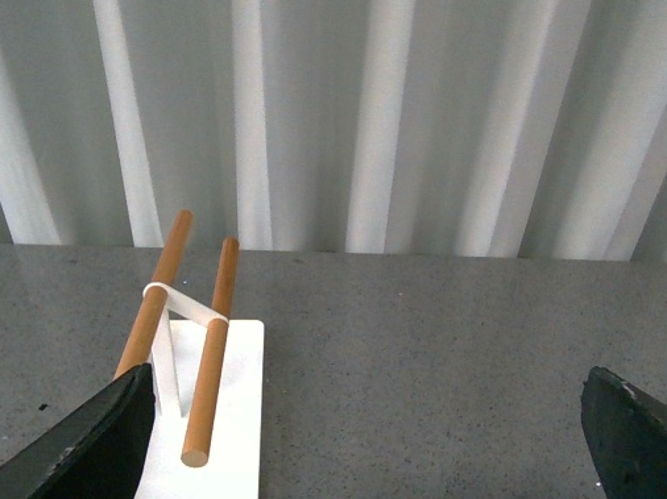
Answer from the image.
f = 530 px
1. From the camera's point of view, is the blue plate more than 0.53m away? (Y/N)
This photo doesn't show any blue plate.
